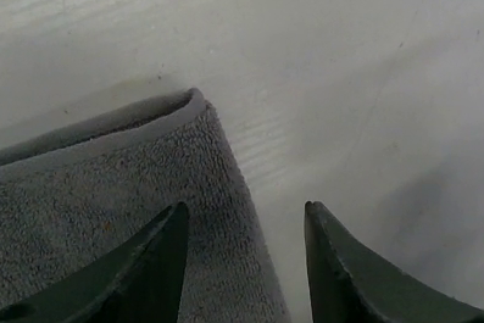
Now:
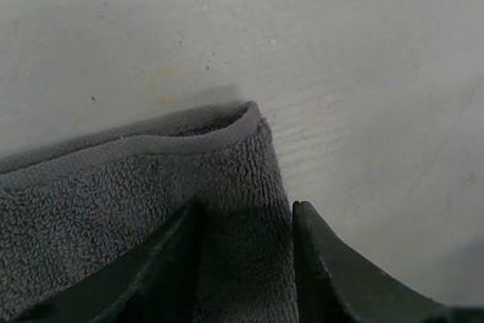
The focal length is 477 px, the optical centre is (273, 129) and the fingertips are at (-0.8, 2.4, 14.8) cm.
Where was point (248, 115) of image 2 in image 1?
[194, 99]
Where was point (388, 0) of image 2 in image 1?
[304, 7]
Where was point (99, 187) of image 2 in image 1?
[73, 180]
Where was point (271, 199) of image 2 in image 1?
[225, 167]
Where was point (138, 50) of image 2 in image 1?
[100, 68]
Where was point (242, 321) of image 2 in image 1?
[212, 283]
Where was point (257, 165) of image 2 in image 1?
[208, 140]
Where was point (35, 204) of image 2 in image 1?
[18, 194]
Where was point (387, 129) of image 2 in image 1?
[317, 113]
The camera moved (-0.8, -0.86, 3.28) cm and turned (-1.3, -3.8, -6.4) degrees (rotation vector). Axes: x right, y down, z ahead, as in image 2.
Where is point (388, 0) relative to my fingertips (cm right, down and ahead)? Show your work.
Match in image 1: (304, 7)
Lens distortion: small
With the camera's turn undone = (304, 7) rotated by (1.3, 3.8, 6.4) degrees = (350, 1)
Disparity in x = 350 - 388 = -38 px
Pixels from centre = 350 - 273 = 77 px
Depth = (focal length · move right - pixels from centre · move ahead) / disparity = (477 · (-0.8) - 77 · 3.28) / (-38) = (-381.6 - 252.56) / (-38) = -634.16 / (-38) = 16.7 cm
Right of the camera = (x - centre x) · depth / focal length = (388 - 273) · 16.7 / 477 = 4.0 cm
Down from the camera = (y - centre y) · depth / focal length = (0 - 129) · 16.7 / 477 = -4.5 cm
Offset = (right, down, depth) - fingertips = (4.0, -4.5, 16.7) - (-0.8, 2.4, 14.8) = (4.8, -6.9, 1.9) cm
Would the fingertips close on that exact spot? no
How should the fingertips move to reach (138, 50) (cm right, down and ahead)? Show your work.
Match in image 1: (100, 68)
Lens distortion: small
With the camera's turn undone = (100, 68) rotated by (1.3, 3.8, 6.4) degrees = (143, 42)
Disparity in y = 42 - 50 = -8 px, too small to triangulate
Depth ≈ 14.2 cm
Right of the camera = (x - centre x) · depth / focal length = (138 - 273) · 14.2 / 477 = -4.0 cm
Down from the camera = (y - centre y) · depth / focal length = (50 - 129) · 14.2 / 477 = -2.4 cm
Offset = (right, down, depth) - fingertips = (-4.0, -2.4, 14.2) - (-0.8, 2.4, 14.8) = (-3.2, -4.8, -0.6) cm
Would the fingertips close on that exact spot? no
